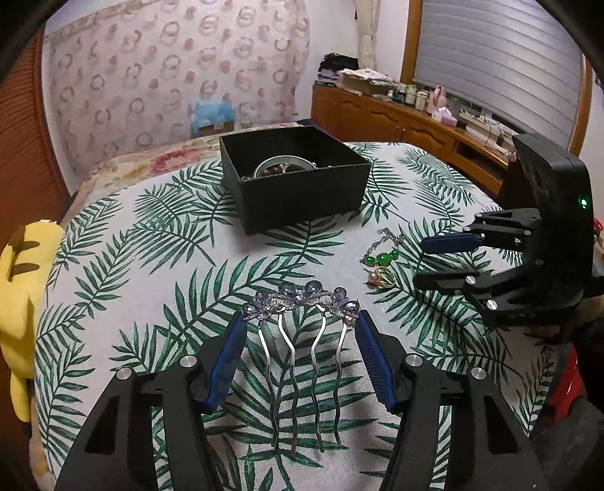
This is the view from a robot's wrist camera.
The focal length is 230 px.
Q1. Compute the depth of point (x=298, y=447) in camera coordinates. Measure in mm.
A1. 98 millimetres

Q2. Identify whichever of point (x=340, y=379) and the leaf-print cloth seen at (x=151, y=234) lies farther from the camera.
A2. The leaf-print cloth seen at (x=151, y=234)

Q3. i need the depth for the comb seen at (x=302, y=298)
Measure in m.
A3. 0.123 metres

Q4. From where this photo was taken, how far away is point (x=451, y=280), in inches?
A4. 5.8 inches

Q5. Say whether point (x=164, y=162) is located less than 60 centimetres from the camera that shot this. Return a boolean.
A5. False

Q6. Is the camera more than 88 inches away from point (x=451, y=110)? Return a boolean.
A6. False

